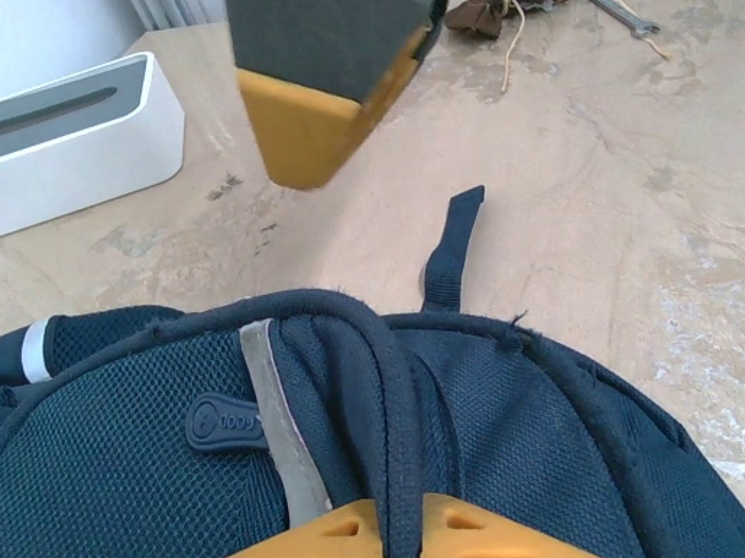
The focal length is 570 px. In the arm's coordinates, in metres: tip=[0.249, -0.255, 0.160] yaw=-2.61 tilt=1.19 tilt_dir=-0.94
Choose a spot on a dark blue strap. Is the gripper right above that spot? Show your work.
Dark blue strap: at (447, 260)
Spot straight below the gripper: (399, 521)
Offset right in the image ≈ -0.003 m
Offset up in the image ≈ 0.207 m
Image right, in the arm's axes = (cos(yaw), sin(yaw)) = (cos(-2.61), sin(-2.61)) = (-0.862, -0.507)
Image up, in the arm's axes = (-sin(yaw), cos(yaw)) = (0.507, -0.862)
Move = offset right × image right + offset up × image up = -0.003 × (-0.862, -0.507) + 0.207 × (0.507, -0.862) = (0.108, -0.177) m
New position = tip + move = (0.249, -0.255) + (0.108, -0.177) = (0.357, -0.432) m
Distance to move = √(0.108² + (-0.177)²) = 0.207 m
Lined up (within 0.02 m)? 0.207 ≥ 0.02, so no
